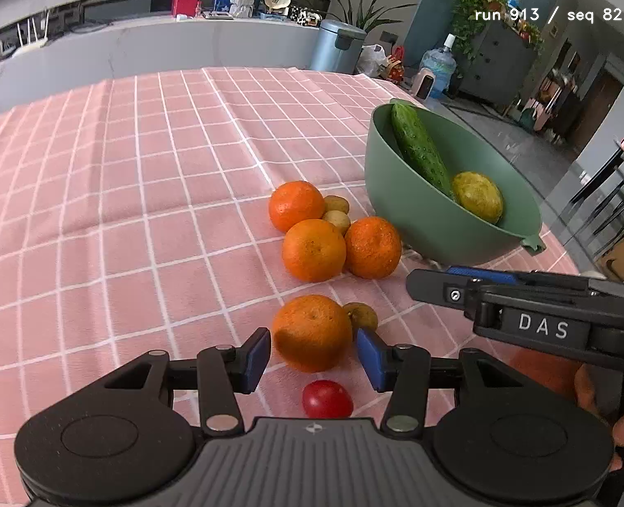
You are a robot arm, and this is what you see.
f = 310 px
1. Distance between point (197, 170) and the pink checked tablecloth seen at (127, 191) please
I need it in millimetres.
71 mm.
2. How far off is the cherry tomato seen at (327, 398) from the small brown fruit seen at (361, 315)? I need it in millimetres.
58 mm.
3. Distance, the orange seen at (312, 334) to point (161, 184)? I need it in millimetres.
197 mm.
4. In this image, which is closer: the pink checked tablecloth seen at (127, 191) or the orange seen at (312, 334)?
The orange.
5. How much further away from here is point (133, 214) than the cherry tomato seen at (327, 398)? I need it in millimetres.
63 mm.
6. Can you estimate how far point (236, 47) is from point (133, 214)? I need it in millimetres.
1581 mm.
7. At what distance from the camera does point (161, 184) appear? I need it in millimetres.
246 mm.
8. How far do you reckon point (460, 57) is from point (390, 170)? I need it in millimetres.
2722 mm.
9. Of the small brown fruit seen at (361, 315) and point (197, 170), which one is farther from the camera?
Point (197, 170).
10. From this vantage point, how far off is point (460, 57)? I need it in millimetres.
2022 mm.
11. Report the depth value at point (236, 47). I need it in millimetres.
1345 mm.
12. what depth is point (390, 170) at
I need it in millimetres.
224 mm.
